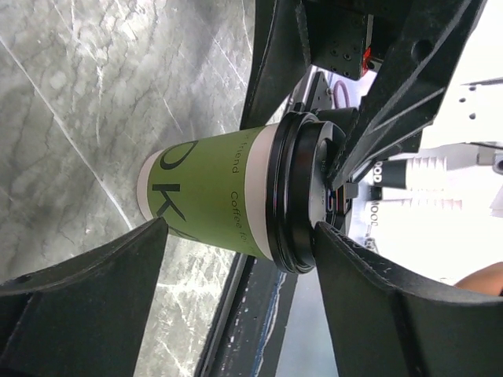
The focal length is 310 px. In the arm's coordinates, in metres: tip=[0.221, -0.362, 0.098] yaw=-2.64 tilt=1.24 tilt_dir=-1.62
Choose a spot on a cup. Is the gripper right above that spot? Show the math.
Cup: at (247, 192)
Spot straight below the gripper: (238, 226)
Offset right in the image: about 0.001 m
Offset up in the image: about 0.017 m
Image right, in the arm's axes = (cos(yaw), sin(yaw)) = (cos(-2.64), sin(-2.64)) = (-0.877, -0.481)
Image up, in the arm's axes = (-sin(yaw), cos(yaw)) = (0.481, -0.877)
Move = offset right * image right + offset up * image up = 0.001 * (-0.877, -0.481) + 0.017 * (0.481, -0.877) = (0.007, -0.015) m
Target = tip + move = (0.221, -0.362) + (0.007, -0.015) = (0.228, -0.377) m
Distance to move = sqrt(0.007^2 + (-0.015)^2) = 0.017 m
Lined up (within 0.02 m)? 0.017 < 0.02, so yes
